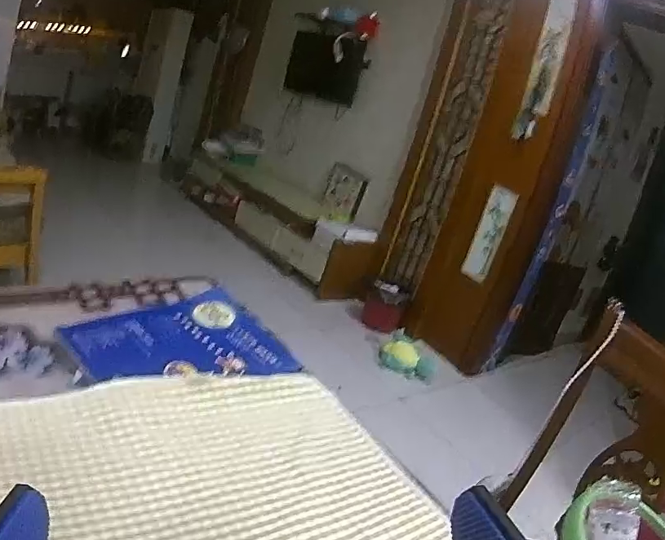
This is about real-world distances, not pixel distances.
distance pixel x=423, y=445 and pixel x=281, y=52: 3.10m.
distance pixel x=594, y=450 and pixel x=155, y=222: 3.02m.
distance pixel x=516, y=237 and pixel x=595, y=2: 1.29m.
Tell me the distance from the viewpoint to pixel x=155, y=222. 3.22m.
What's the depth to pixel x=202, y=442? 0.44m.
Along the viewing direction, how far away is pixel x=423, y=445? 1.86m.
